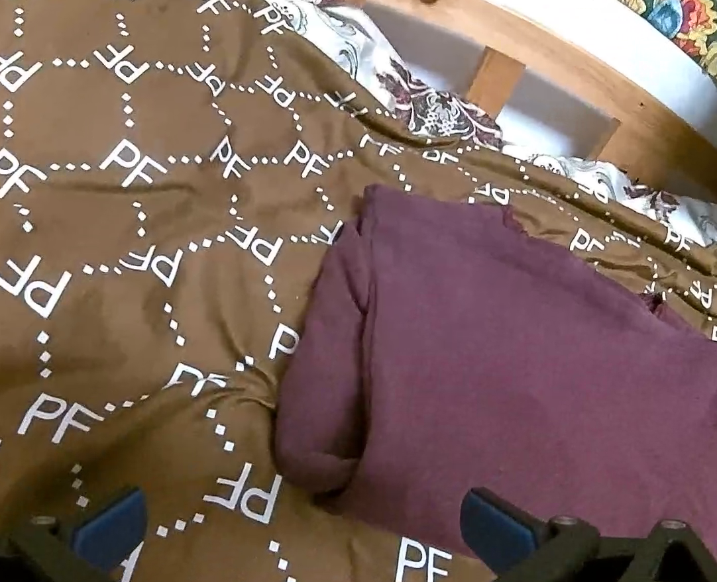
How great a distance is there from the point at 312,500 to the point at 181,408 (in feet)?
0.249

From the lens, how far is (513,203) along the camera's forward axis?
390 millimetres

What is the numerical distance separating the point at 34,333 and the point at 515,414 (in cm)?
26.8

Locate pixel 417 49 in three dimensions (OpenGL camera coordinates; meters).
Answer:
(0.070, 0.272, -0.502)

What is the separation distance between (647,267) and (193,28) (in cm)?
42.7

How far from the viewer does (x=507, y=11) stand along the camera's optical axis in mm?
451

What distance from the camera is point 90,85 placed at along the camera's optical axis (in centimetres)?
24.0

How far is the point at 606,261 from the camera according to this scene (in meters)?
0.395

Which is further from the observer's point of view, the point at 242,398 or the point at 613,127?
the point at 613,127

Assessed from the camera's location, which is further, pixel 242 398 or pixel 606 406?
pixel 606 406

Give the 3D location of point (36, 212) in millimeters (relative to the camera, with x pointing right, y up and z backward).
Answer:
(-152, 44, -198)

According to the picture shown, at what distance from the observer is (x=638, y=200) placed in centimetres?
51.8

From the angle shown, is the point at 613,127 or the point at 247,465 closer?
the point at 247,465

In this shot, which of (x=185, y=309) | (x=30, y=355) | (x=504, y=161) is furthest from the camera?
(x=504, y=161)

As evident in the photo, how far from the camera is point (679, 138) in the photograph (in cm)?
52.0

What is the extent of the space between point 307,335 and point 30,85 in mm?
216

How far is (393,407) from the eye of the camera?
25.5 centimetres

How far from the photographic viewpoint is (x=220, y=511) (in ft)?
0.631

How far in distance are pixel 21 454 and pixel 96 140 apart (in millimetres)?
175

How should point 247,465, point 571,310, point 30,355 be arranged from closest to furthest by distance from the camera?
1. point 30,355
2. point 247,465
3. point 571,310

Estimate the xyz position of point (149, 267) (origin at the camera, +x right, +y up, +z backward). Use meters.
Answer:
(-0.107, 0.015, -0.238)

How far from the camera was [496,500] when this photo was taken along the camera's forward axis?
0.387 feet

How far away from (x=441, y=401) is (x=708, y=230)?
45.9 centimetres
